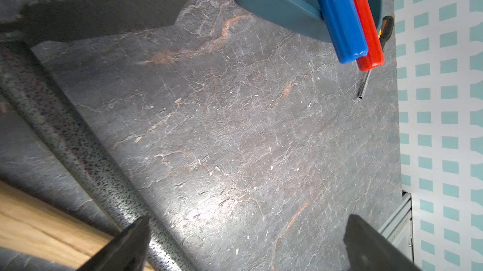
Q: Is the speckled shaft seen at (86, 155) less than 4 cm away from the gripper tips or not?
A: No.
